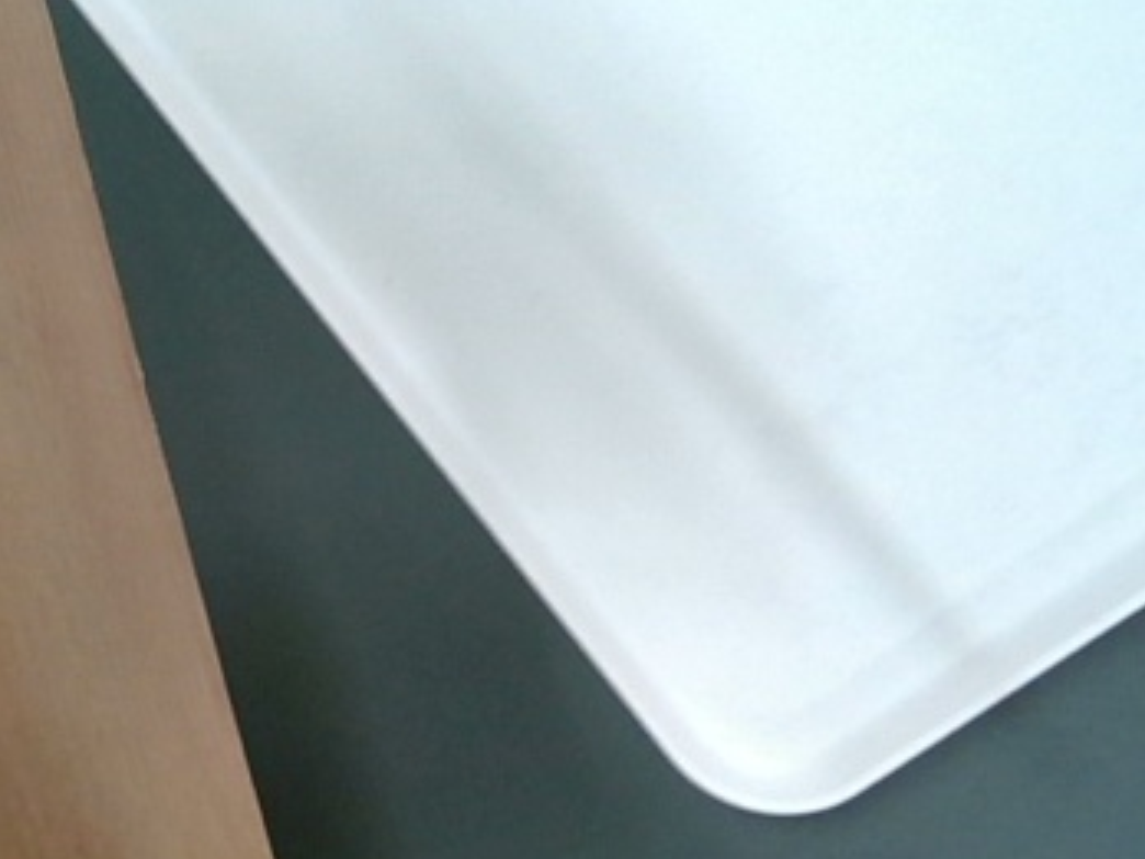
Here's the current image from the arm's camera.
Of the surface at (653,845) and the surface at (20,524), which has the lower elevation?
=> The surface at (653,845) is lower.
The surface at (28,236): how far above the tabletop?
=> Its height is 16.1 centimeters.
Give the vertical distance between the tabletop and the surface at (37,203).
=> It's 15.6 centimeters up.
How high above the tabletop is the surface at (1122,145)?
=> It's 0.0 centimeters up.
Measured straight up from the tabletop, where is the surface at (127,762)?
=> It's 17.7 centimeters up.
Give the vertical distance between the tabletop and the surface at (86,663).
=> It's 17.9 centimeters up.
